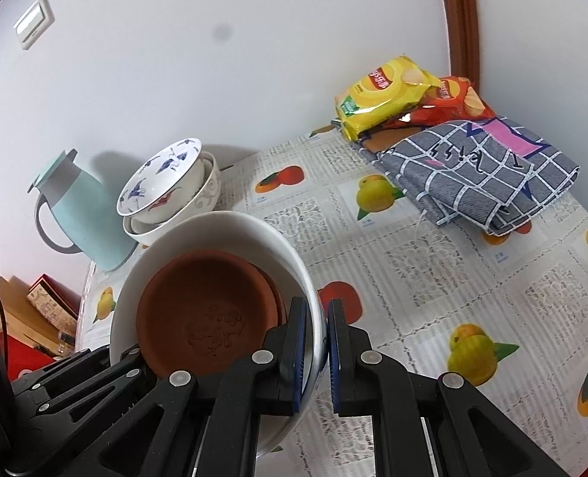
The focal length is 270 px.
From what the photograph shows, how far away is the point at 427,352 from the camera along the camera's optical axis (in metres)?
0.207

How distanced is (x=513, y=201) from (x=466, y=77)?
1.371ft

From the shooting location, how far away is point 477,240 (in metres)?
0.250

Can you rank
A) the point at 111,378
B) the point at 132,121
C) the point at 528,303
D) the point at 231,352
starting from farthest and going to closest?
1. the point at 132,121
2. the point at 528,303
3. the point at 231,352
4. the point at 111,378

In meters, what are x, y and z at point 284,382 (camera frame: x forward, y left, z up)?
(0.071, 0.004, -0.043)

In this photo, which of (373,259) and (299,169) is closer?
(373,259)

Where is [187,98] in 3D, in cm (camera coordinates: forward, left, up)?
(40.5, 19.8, 25.0)

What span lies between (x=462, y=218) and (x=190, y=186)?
37.0 cm

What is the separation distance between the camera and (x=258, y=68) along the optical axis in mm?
403

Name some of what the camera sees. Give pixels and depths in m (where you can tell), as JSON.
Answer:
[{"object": "brown clay dish", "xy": [208, 315], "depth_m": 0.129}, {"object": "large white bowl", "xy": [229, 231], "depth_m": 0.136}, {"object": "pale blue jug", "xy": [78, 220]}, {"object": "folded checked cloth", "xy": [479, 173], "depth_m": 0.272}]

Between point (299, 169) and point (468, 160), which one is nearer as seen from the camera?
point (468, 160)

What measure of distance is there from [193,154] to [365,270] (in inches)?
13.61

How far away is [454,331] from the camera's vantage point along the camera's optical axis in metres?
0.209

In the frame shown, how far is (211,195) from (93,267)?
366 mm

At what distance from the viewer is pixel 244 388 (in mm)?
64

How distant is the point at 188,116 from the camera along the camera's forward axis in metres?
0.429

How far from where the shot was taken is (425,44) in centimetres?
41.3

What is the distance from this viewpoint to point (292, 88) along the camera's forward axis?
444 millimetres
